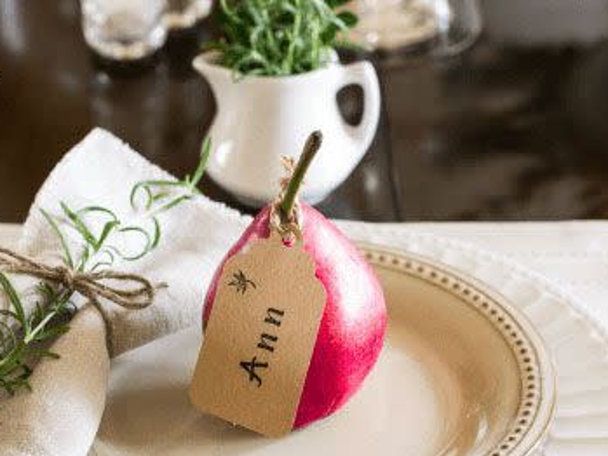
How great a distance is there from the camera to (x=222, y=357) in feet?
2.47

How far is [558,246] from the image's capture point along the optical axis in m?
1.03

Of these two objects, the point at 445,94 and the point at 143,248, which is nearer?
the point at 143,248

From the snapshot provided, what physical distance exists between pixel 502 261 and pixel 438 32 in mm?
527

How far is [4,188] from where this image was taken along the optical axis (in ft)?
3.68

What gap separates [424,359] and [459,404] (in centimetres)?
5

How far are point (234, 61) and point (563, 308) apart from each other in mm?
344

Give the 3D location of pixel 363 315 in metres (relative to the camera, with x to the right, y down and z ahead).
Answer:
(0.03, 0.05, 0.76)

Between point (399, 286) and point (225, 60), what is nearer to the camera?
point (399, 286)

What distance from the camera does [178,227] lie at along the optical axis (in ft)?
2.89

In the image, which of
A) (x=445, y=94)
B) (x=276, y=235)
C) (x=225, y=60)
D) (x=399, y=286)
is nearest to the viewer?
(x=276, y=235)

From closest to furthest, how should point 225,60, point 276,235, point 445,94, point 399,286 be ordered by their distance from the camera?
1. point 276,235
2. point 399,286
3. point 225,60
4. point 445,94

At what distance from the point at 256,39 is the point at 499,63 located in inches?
14.0

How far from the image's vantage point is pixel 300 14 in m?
1.05

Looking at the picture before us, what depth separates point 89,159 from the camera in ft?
2.86

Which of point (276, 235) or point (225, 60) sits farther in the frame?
point (225, 60)

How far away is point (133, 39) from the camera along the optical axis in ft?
4.37

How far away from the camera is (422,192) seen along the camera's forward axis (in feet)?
3.64

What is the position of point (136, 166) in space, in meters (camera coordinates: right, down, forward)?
(-0.11, -0.04, 0.89)

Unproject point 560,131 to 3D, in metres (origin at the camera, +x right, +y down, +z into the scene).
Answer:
(0.22, -0.08, 1.20)

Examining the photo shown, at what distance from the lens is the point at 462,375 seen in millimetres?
818

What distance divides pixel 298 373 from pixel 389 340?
13 centimetres

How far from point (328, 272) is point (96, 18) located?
0.67m
